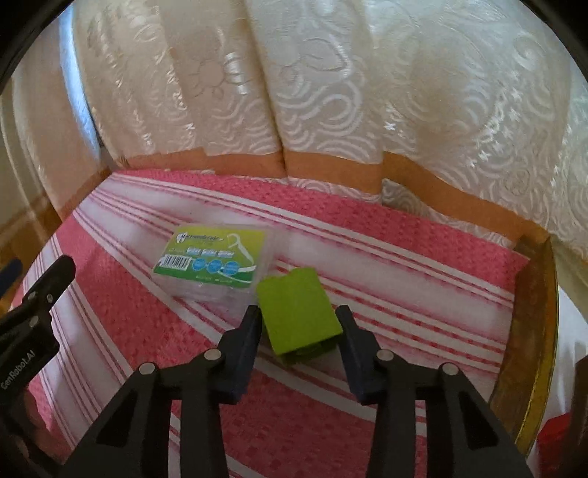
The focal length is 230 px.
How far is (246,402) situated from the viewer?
0.10m

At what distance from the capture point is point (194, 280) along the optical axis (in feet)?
0.39

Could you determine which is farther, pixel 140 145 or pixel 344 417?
pixel 140 145

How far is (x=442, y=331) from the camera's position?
0.371 feet

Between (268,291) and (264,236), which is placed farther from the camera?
(264,236)

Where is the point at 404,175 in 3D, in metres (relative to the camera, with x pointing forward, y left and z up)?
(0.180, -0.097, 0.070)

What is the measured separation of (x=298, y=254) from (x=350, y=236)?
0.04m

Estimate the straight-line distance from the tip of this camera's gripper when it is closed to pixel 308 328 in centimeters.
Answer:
3.5

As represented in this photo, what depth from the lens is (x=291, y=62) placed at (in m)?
0.11

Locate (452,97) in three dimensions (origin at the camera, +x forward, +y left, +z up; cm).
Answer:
(9.9, -10.7, 10.7)

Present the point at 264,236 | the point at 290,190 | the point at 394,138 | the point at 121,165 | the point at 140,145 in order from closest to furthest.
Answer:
the point at 264,236 < the point at 394,138 < the point at 290,190 < the point at 140,145 < the point at 121,165

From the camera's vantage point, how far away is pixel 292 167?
0.642ft

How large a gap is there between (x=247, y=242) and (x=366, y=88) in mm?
126

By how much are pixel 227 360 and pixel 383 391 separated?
2.27 inches

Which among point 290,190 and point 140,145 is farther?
point 140,145

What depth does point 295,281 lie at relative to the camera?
0.11 meters

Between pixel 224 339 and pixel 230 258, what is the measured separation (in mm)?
53

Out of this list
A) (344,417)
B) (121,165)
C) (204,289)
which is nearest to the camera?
(344,417)

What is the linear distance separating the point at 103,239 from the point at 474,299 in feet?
1.20

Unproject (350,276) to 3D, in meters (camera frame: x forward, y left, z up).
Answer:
(0.145, -0.036, -0.015)

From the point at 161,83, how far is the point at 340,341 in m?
0.29

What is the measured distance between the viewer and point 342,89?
115mm

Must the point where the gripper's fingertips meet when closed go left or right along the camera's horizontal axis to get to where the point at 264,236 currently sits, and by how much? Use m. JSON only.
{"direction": "left", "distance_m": 0.021}

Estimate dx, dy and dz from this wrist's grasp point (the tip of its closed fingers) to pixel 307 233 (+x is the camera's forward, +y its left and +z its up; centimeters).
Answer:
(4.3, -0.7, 5.1)

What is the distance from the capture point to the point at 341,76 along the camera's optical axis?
108 millimetres

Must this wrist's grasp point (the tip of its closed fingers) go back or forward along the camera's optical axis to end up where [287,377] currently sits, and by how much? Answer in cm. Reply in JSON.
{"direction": "back", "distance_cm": 2.2}

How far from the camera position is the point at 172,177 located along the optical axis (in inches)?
10.09
